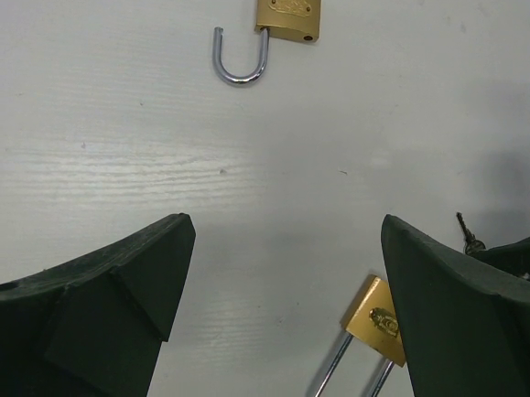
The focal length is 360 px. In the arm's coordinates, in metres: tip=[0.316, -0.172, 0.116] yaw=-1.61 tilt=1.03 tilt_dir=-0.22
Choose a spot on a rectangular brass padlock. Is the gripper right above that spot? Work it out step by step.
Rectangular brass padlock: at (289, 3)
Spot straight below the gripper: (246, 220)
Error right in the picture ≈ 0.023 m
Error up in the picture ≈ 0.157 m
Picture right, in the arm's axes = (cos(yaw), sin(yaw)) = (cos(-1.61), sin(-1.61)) = (-0.039, -0.999)
Picture up, in the arm's axes = (-sin(yaw), cos(yaw)) = (0.999, -0.039)
Move = error right × picture right + error up × picture up = 0.023 × (-0.039, -0.999) + 0.157 × (0.999, -0.039) = (0.156, -0.029) m
Target = tip + move = (0.316, -0.172) + (0.156, -0.029) = (0.472, -0.201) m
Distance to move = √(0.156² + (-0.029)²) = 0.159 m
Lined up (within 0.02 m)? 0.159 ≥ 0.02, so no
